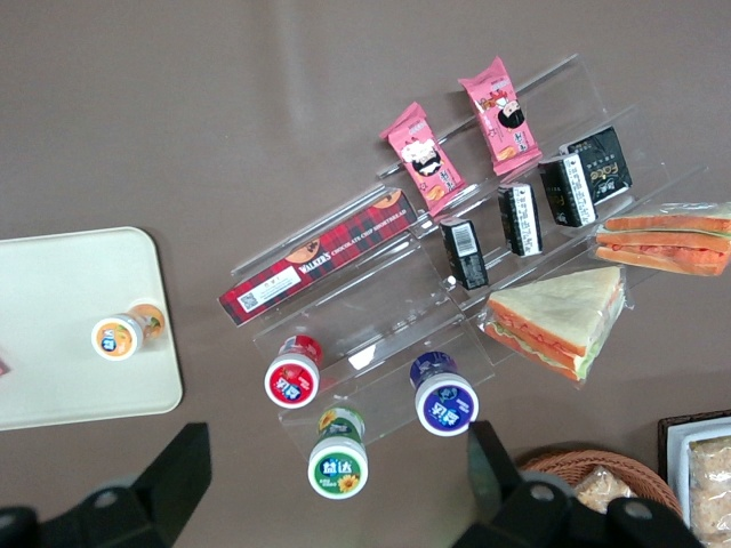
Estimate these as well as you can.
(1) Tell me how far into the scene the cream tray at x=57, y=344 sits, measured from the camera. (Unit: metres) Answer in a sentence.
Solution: In camera coordinates, the cream tray at x=57, y=344 has a depth of 0.610m.
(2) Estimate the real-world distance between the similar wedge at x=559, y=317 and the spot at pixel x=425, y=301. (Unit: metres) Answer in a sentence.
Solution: The distance separating the similar wedge at x=559, y=317 and the spot at pixel x=425, y=301 is roughly 0.233m.
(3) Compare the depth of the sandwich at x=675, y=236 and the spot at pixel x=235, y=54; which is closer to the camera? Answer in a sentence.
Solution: Of the sandwich at x=675, y=236 and the spot at pixel x=235, y=54, the shallower in depth is the sandwich at x=675, y=236.
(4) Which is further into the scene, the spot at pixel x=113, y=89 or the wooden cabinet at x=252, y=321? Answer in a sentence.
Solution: I don't see the wooden cabinet anywhere in the frame.
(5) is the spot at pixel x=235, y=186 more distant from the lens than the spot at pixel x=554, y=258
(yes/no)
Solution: yes
